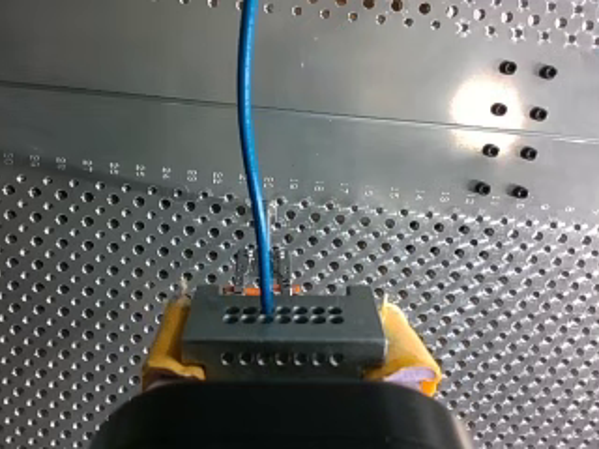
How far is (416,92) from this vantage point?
428 mm

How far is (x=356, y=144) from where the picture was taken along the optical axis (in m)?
0.437

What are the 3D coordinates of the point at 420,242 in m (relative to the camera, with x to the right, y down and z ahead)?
(0.098, 0.015, 0.461)

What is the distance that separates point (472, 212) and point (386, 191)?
7.2 centimetres

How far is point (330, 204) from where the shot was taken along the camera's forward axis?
45.1 cm

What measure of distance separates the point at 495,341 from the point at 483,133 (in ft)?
0.587

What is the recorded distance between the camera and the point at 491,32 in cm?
41.9

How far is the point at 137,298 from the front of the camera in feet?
1.526

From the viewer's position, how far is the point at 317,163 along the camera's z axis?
439 mm

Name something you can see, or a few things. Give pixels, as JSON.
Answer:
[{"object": "blue cable", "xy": [251, 169]}, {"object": "connector", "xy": [285, 332]}]

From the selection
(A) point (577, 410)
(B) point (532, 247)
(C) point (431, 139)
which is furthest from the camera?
(A) point (577, 410)

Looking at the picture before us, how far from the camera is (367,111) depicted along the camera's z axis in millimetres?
430

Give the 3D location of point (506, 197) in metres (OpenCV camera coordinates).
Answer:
(0.163, -0.021, 0.454)

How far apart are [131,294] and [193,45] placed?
204 mm

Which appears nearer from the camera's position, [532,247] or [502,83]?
[502,83]

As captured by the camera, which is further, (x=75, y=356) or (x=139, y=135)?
(x=75, y=356)

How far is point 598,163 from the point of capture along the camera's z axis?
1.479ft

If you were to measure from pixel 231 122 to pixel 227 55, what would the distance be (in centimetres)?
4.8
